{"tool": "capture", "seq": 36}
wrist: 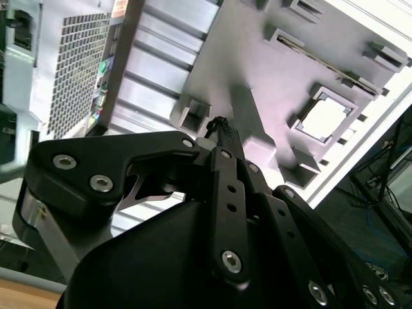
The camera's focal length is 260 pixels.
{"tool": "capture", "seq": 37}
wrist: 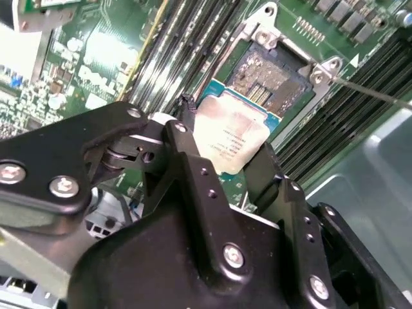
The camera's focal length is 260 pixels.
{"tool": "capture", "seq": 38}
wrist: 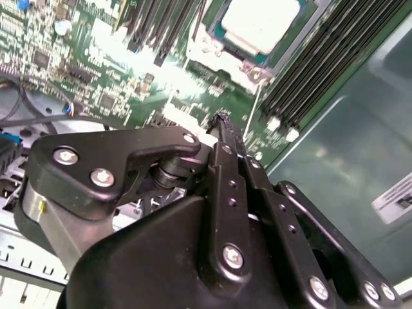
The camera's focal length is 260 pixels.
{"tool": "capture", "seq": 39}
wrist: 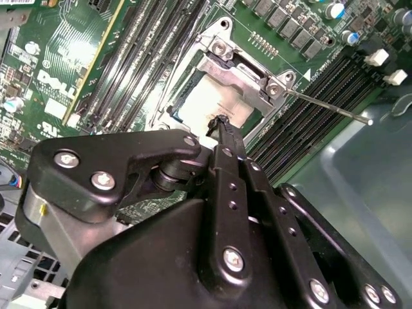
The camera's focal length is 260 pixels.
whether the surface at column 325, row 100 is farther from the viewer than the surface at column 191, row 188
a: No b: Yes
b

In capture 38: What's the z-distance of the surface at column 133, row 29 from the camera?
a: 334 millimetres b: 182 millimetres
b

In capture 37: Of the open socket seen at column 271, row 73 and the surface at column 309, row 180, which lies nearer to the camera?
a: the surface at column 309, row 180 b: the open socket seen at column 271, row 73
b

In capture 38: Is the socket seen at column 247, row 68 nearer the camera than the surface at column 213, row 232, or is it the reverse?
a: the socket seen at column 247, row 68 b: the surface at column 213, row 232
b

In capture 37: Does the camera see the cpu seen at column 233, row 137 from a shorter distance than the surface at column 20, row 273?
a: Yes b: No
b

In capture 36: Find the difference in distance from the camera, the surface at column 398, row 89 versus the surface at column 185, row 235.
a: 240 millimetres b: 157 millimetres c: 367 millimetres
a

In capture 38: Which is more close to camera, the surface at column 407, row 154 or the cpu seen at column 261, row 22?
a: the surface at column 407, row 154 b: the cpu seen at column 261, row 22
a

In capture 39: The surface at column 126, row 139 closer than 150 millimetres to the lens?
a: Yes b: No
a

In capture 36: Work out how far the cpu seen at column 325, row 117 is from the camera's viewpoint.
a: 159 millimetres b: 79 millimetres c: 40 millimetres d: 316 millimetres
d

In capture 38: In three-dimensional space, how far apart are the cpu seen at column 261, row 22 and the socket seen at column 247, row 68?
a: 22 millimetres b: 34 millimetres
b

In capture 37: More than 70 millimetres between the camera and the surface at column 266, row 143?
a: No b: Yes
b

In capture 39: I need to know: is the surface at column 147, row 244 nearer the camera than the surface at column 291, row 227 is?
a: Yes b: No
a

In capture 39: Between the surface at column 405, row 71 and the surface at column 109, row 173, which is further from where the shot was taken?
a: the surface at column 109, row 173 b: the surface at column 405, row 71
b

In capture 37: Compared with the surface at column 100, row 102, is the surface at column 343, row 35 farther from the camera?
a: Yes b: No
b

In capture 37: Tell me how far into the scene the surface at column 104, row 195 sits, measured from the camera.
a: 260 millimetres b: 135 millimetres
a

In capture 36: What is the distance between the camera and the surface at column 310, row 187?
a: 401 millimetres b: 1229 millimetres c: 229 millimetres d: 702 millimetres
a

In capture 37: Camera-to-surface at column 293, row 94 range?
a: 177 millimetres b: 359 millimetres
a

